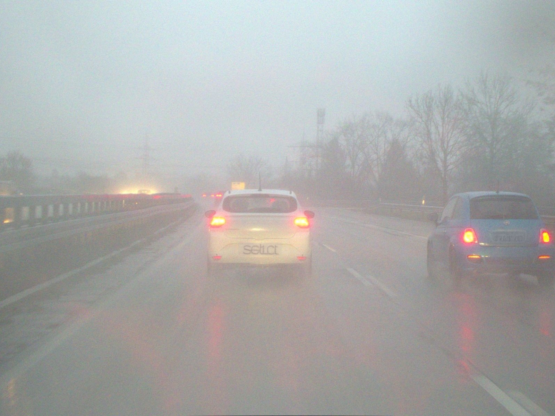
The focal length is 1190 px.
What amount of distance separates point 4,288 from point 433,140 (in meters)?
6.47

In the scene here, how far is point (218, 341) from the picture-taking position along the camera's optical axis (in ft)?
59.1

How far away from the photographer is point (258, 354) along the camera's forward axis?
18.1 meters

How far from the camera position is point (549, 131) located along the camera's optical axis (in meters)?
17.3

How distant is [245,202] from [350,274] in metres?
1.94

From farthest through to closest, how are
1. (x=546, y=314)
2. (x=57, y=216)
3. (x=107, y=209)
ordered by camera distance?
(x=107, y=209)
(x=57, y=216)
(x=546, y=314)

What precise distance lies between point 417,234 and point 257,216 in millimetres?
2465

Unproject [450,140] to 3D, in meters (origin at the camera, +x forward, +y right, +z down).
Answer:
(17.46, 2.54, -0.99)

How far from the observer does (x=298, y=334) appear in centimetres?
1815

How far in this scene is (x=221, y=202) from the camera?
18080 millimetres

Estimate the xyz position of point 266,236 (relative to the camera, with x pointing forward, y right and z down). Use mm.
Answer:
(18162, -165, 431)

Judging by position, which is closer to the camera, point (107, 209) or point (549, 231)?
point (549, 231)

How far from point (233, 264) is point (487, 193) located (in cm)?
397

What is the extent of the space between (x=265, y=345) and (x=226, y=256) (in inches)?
57.8

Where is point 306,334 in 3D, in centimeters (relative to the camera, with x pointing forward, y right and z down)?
(1812, 44, 191)

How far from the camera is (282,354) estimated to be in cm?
1810

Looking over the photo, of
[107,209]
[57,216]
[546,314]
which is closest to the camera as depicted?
[546,314]

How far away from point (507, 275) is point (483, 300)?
51 centimetres

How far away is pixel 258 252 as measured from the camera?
1815cm

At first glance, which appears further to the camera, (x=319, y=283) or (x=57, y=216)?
(x=57, y=216)

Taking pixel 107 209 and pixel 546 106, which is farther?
pixel 107 209

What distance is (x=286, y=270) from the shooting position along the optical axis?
18.1 metres

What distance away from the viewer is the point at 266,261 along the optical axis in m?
18.1
